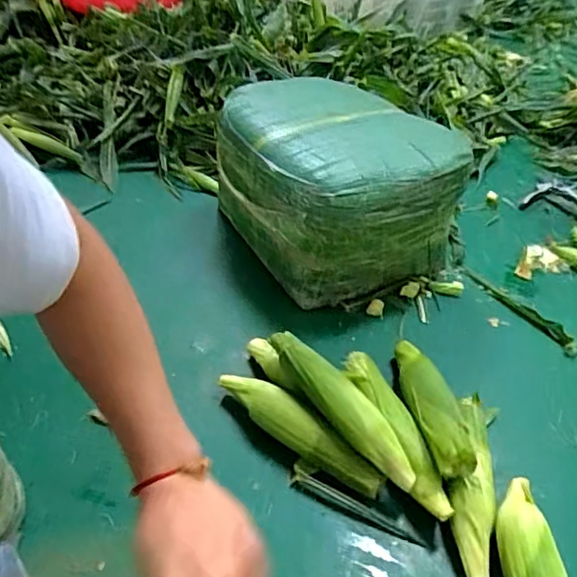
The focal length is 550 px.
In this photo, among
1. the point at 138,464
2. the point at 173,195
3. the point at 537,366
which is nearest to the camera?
the point at 138,464

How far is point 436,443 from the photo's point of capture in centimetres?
63.7

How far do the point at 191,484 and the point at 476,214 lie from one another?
0.980 m

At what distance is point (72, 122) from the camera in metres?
1.316

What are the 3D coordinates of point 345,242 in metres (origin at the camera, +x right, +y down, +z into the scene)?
(0.087, -0.071, 0.835)

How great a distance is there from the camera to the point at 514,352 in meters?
0.877

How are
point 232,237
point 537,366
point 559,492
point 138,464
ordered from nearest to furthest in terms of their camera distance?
1. point 138,464
2. point 559,492
3. point 537,366
4. point 232,237

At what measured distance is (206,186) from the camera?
1209 mm

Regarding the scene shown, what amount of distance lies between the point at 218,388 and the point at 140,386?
1.214ft

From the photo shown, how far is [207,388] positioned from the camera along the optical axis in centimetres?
79.6

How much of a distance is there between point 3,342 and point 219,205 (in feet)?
1.597

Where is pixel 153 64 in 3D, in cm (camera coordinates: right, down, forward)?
(-33.3, -55.2, 134.5)

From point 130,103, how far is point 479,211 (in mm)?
867

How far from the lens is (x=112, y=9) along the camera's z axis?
1.470m

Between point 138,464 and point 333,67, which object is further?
point 333,67

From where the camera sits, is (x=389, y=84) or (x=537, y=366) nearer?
(x=537, y=366)

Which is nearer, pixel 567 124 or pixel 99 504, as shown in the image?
pixel 99 504

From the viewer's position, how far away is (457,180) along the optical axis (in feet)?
2.832

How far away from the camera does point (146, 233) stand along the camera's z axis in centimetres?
113.4

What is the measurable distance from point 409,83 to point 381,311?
817 millimetres

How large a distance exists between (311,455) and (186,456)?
0.901 feet

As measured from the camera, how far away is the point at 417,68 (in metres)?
1.565

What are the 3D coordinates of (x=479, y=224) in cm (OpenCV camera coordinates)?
(41.3, -13.8, 117.9)
